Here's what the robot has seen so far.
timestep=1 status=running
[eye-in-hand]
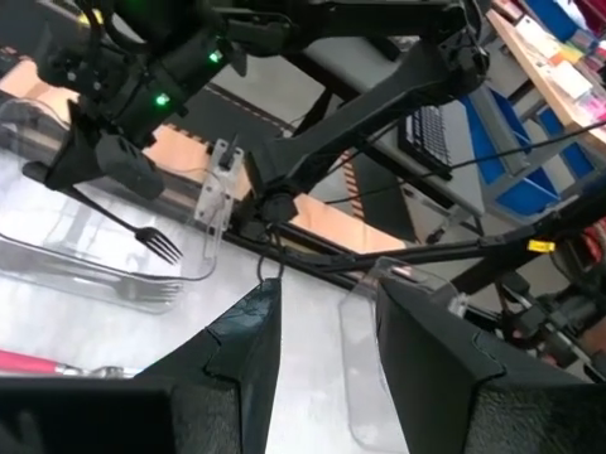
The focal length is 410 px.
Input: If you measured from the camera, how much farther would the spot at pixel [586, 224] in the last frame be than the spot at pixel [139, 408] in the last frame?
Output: My estimate is 526mm.
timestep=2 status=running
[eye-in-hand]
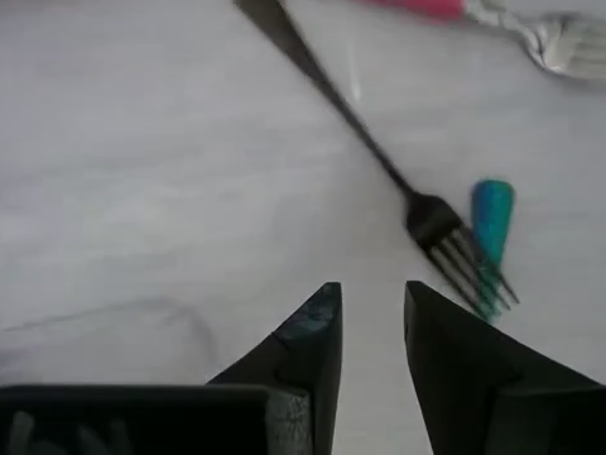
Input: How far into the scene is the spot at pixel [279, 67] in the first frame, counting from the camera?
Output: Roughly 2808mm from the viewpoint.
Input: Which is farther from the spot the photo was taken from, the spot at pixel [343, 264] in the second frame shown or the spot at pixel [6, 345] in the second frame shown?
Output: The spot at pixel [6, 345] in the second frame shown is farther.
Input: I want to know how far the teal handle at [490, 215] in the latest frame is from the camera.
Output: Around 196mm.
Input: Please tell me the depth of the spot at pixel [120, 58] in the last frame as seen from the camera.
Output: The depth is 214mm.
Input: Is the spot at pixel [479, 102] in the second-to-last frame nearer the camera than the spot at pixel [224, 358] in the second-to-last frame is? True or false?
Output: false
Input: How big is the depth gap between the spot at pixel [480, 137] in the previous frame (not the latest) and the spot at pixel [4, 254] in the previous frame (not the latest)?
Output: It's 2124mm farther away.
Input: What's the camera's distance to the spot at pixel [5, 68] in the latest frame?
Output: That's 223mm.
